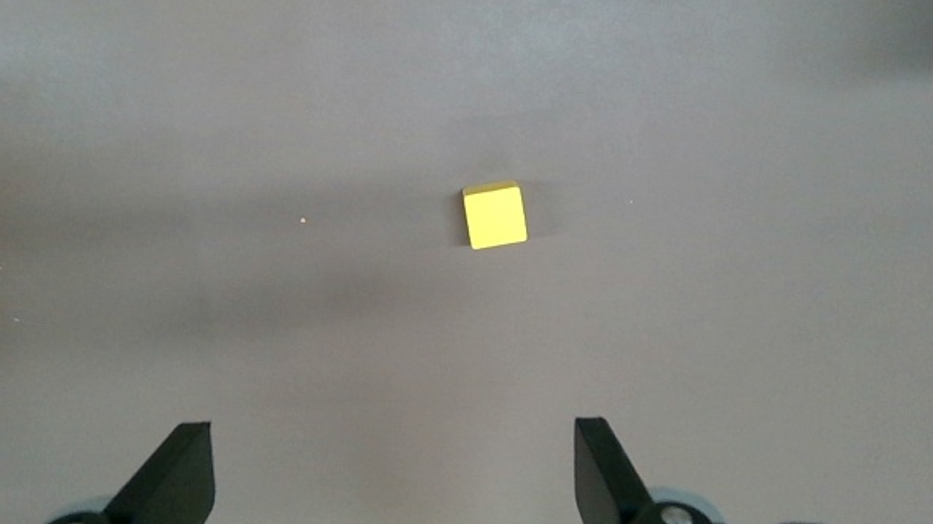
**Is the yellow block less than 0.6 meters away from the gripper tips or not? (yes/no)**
Yes.

